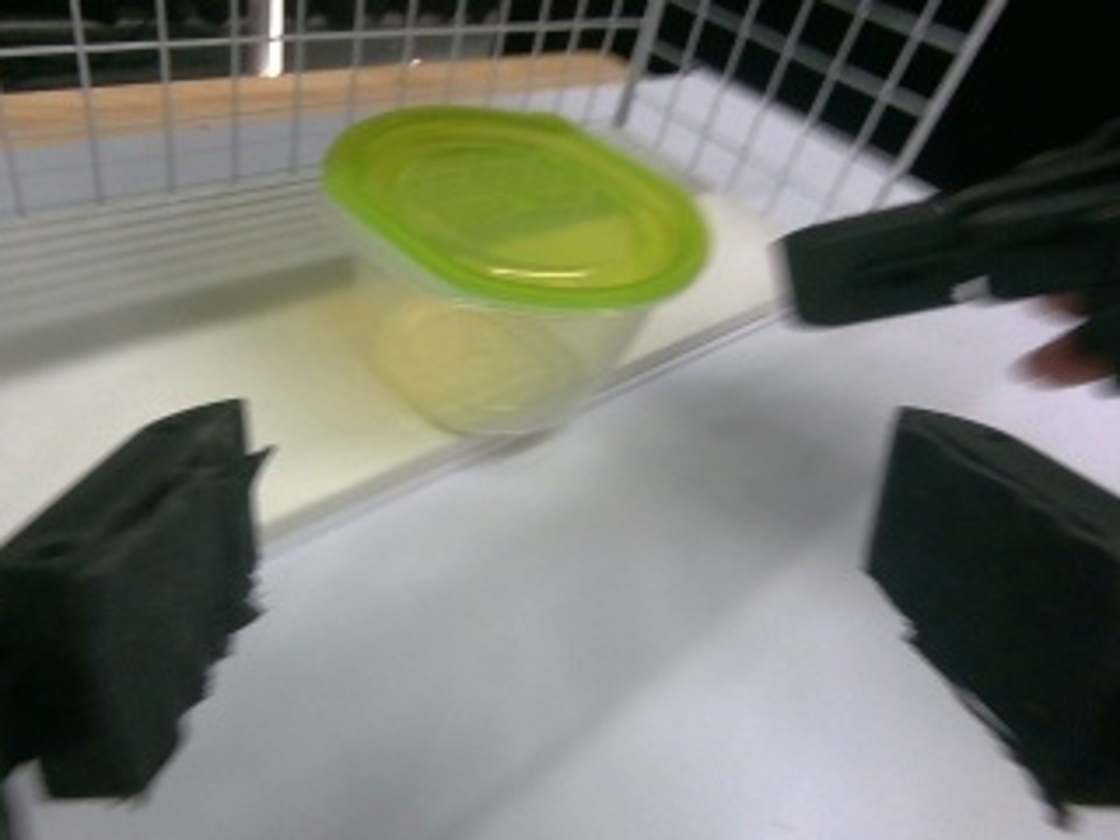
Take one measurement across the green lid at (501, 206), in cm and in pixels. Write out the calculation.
Actual size ≈ 10.4 cm
Edge pixels: (327, 186), (706, 231)
Apparent size = sqrt((706 - 327)^2 + (231 - 186)^2) = 382 px
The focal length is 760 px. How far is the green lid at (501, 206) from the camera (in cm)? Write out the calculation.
Distance = focal length * actual size / apparent size = 760 * 10.4 / 382 = 20.7 cm
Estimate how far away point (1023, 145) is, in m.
0.569
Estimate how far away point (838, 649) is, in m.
0.215
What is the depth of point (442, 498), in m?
0.225
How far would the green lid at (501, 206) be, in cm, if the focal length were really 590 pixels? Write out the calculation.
Distance = focal length * actual size / apparent size = 590 * 10.4 / 382 = 16.1 cm
